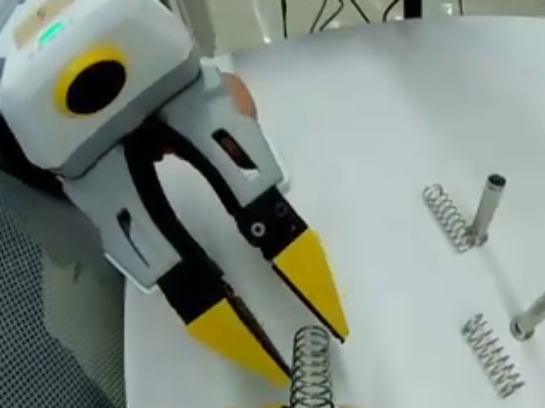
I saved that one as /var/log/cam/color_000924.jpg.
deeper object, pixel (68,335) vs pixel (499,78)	Pixel (499,78).
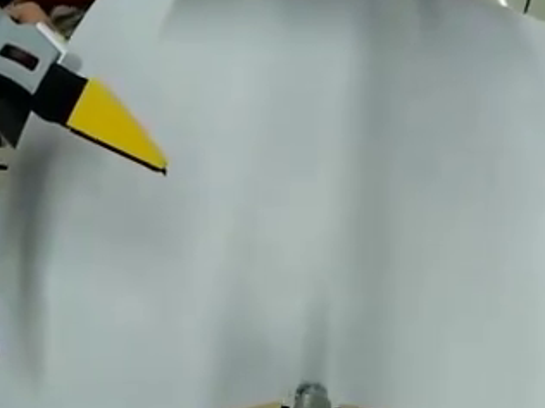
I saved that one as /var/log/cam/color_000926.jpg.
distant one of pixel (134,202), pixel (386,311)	Pixel (134,202).
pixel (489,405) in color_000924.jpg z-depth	151 mm.
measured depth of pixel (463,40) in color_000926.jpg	267 mm.
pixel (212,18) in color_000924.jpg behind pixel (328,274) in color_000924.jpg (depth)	2637 mm.
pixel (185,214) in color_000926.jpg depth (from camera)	215 mm.
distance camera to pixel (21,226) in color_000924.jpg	218 mm.
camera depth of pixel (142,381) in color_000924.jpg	207 mm.
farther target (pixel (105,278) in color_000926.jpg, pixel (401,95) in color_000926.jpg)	Pixel (401,95) in color_000926.jpg.
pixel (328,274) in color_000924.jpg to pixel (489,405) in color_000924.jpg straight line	125 mm.
